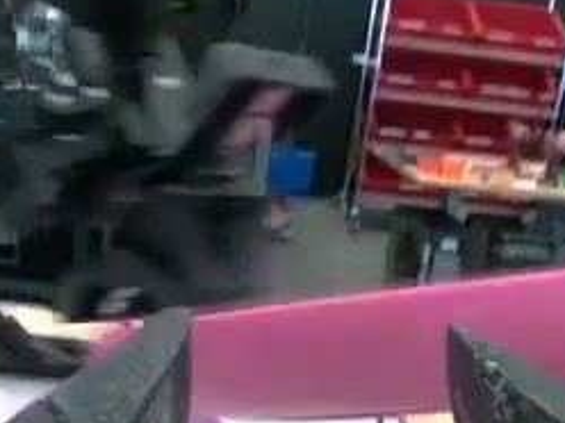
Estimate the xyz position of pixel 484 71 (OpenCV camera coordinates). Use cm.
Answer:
(111.1, -77.8, 415.9)

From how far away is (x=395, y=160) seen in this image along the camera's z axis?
10.959 feet

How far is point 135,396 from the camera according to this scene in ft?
0.249

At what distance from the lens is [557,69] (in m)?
4.178

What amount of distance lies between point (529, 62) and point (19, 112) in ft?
13.830

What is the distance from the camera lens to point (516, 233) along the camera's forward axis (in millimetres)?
3147

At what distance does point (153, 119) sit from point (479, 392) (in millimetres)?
234

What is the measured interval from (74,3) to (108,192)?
84 mm

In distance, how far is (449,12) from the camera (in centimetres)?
410.2

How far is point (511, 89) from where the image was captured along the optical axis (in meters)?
4.123

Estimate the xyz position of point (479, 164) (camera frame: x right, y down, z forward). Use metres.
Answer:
(0.875, -0.209, 3.355)

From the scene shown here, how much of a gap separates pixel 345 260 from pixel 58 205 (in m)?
3.534

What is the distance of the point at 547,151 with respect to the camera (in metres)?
3.382

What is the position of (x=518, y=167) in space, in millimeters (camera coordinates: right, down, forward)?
(1048, -199, 3363)

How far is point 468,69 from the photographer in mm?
4159

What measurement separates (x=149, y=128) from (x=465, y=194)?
9.579ft

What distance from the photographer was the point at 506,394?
8.5 centimetres

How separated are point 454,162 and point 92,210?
3159mm
